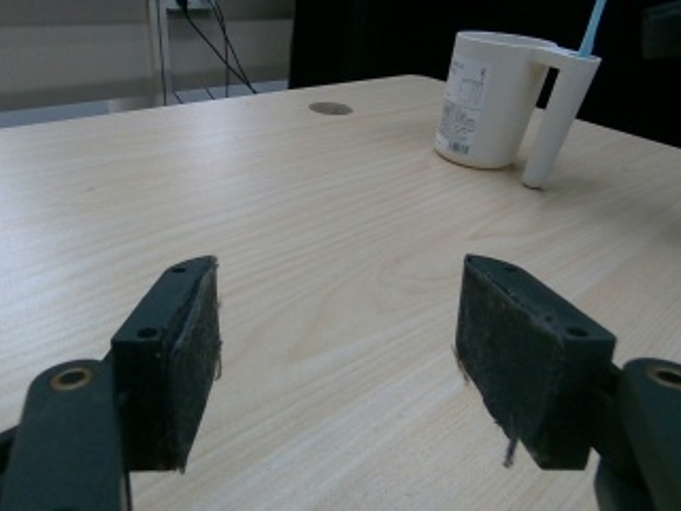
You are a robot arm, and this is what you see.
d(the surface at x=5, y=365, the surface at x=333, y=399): 12.8 cm
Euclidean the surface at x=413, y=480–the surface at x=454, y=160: 29.9 cm
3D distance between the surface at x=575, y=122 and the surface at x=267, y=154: 39.0 cm
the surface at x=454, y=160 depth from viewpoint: 40.1 cm
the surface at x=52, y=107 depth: 132.9 cm
